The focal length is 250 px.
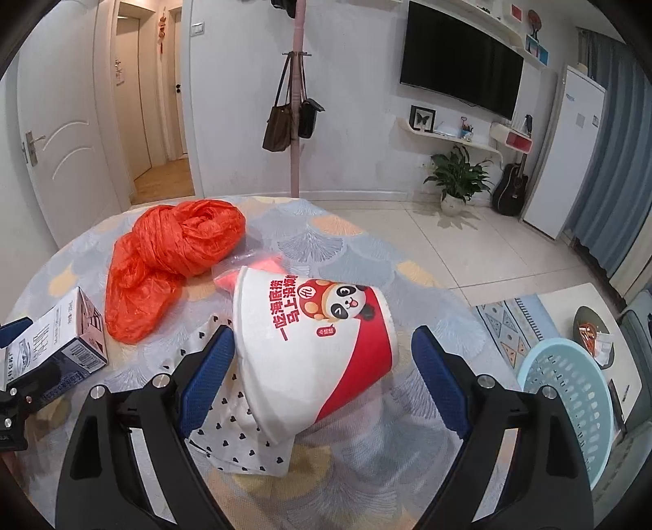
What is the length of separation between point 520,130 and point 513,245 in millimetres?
1058

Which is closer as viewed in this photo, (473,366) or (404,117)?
(473,366)

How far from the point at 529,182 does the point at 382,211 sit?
165.6 cm

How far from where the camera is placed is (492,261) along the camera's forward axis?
1.403 meters

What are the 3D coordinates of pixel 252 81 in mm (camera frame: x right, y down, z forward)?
(-432, -1077, 1134)

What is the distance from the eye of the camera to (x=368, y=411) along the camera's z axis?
0.407 feet

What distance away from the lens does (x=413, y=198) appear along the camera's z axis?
6.035 feet

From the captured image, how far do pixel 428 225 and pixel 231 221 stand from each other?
5.451 ft

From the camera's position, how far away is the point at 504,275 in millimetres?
1317

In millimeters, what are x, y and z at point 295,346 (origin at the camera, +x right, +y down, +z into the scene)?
(-13, 35, 105)

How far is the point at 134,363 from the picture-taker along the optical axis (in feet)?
0.420

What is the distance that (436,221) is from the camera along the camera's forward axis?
168.6 centimetres

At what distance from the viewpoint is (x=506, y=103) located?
1.259 m

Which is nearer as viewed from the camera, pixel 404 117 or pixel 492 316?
pixel 492 316

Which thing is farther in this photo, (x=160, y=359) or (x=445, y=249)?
(x=445, y=249)

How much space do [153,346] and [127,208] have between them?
7.606ft

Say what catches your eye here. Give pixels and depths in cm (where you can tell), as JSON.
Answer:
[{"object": "crumpled orange plastic bag", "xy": [171, 257], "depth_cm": 16.2}, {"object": "light blue plastic basket", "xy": [566, 400]}, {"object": "coat stand", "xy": [295, 122], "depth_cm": 113.8}, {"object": "white heart-dotted bag", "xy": [240, 440], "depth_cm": 10.3}]

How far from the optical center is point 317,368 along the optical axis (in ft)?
0.334
